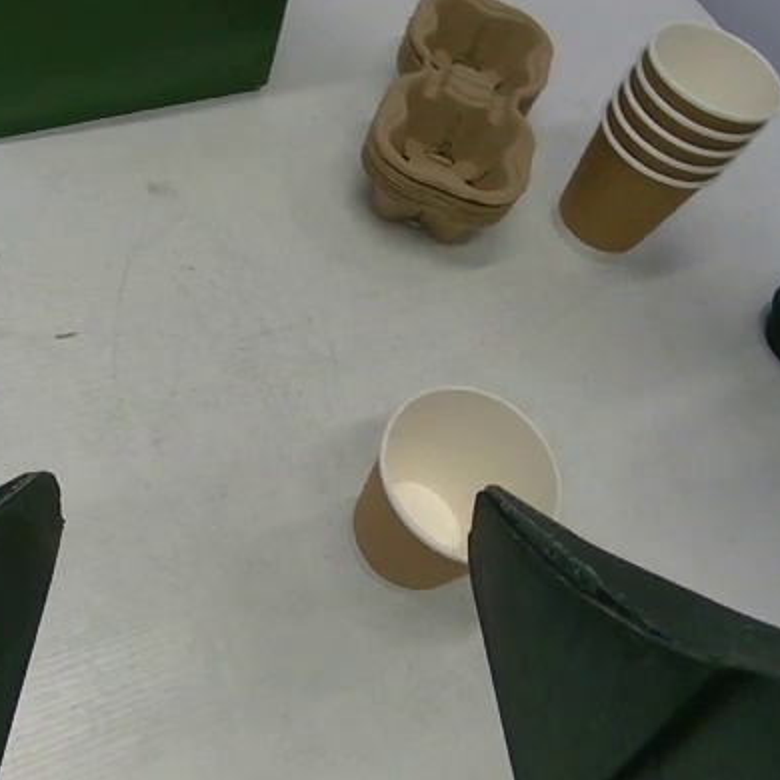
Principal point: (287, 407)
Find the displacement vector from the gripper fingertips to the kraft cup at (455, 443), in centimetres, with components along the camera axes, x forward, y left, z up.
[26.1, -9.2, -0.2]
